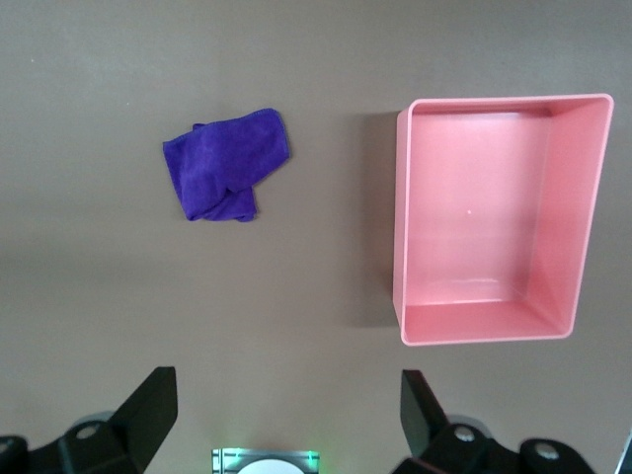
Does the purple cloth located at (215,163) lie closer than 20 cm to the tips of the claw?
No
